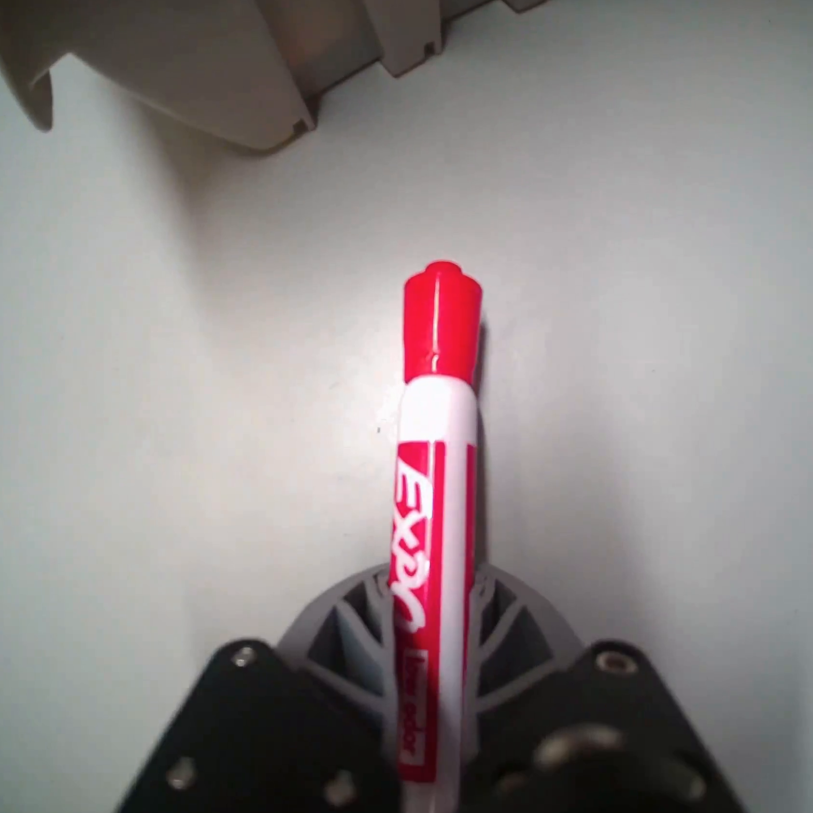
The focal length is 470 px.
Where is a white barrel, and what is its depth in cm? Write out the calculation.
Position in the image: (454, 563)
Edges: (390, 547), (476, 552)
Apparent span = √((476 − 390)² + (552 − 547)²) = 86 px
Physical span ≈ 1.8 cm
Distance from the camera = focal length × physical span ÷ apparent span = 470 × 1.8 ÷ 86 = 9.8 cm
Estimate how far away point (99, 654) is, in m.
0.126
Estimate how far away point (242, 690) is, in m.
0.066
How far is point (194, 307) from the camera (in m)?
0.129
